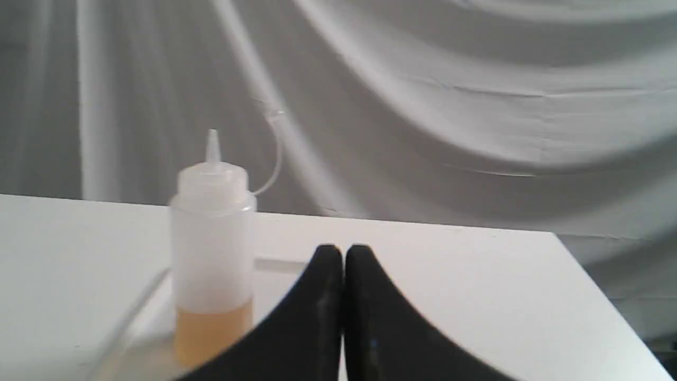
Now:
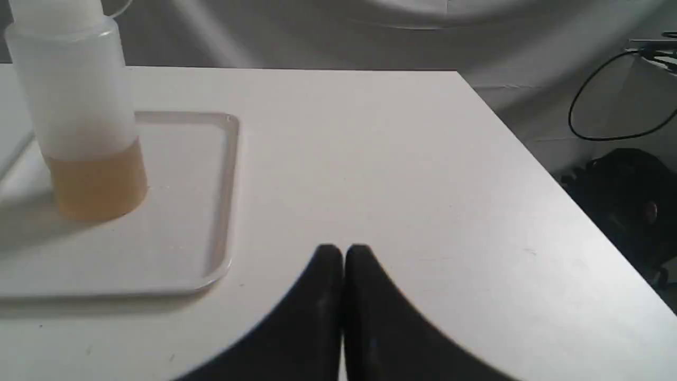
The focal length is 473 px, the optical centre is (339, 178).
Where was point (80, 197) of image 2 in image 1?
[197, 346]
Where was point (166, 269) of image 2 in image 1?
out of view
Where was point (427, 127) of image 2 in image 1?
[524, 295]
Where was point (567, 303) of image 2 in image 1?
out of view
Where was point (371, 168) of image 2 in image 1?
[465, 337]
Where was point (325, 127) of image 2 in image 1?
[419, 285]
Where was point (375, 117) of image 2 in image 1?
[469, 278]
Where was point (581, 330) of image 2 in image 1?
out of view
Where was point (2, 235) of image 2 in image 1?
[127, 375]
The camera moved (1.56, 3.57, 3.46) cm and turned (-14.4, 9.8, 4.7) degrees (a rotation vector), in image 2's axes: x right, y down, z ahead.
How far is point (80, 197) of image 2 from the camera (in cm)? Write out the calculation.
Match in image 1: (197, 346)
Lens distortion: small
Without the rotation = (197, 346) rotated by (14.4, -9.8, -4.7) degrees = (124, 241)
Shift in x = 124 - 80 = 44 px
Pixels from centre = 124 - 339 = -215 px
Depth = (focal length × move right - pixels from centre × move ahead) / shift = (473 × 1.56 - (-215) × 3.46) / 44 = (737.88 - (-743.9)) / 44 = 1481.78 / 44 = 33.7 cm
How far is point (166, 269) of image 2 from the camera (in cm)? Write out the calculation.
Match in image 1: out of view, so can't triangulate
Depth ≈ 31.8 cm
